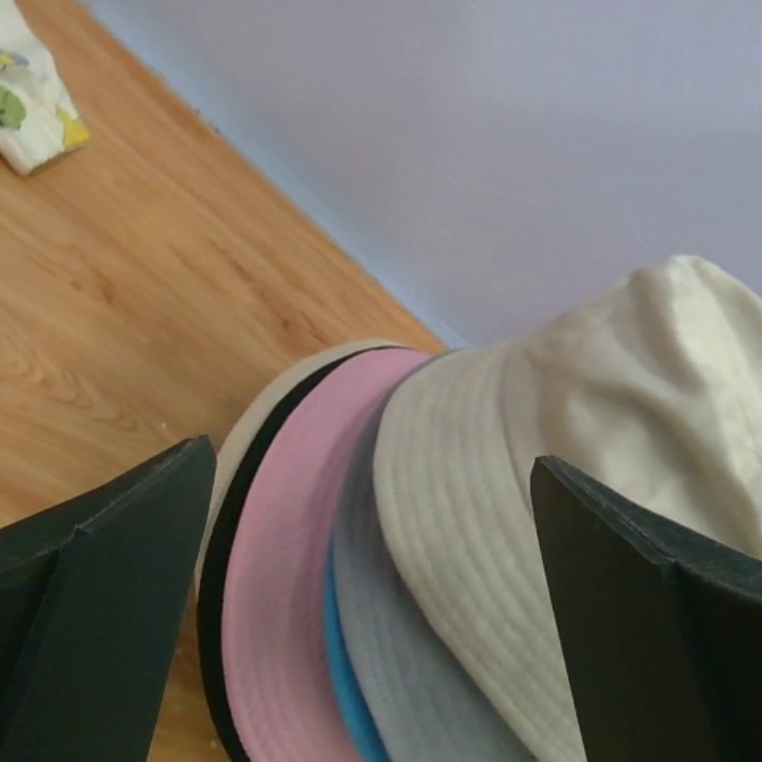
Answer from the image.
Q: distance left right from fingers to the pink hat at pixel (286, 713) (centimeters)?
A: Compared with the fingertips, the pink hat at pixel (286, 713) sits off to the side by 3.5 centimeters to the left.
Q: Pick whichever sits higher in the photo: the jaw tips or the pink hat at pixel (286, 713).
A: In the photo, the jaw tips appear higher than the pink hat at pixel (286, 713).
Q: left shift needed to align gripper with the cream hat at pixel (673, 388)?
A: no
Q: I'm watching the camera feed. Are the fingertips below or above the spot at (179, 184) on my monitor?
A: The fingertips appear below the spot at (179, 184) in the picture.
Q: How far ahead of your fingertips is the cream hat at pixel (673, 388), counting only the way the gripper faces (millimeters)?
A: The forward distance from the fingertips along the gripper's pointing direction to the cream hat at pixel (673, 388) is 49 millimeters.
